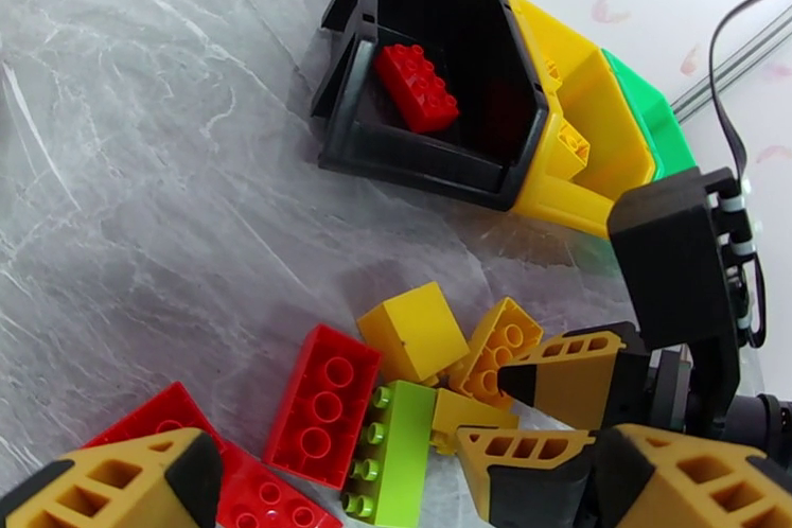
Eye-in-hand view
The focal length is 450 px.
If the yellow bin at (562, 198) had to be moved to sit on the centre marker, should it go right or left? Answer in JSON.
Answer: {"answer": "left"}
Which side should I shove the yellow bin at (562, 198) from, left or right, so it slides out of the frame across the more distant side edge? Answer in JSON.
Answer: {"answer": "right"}
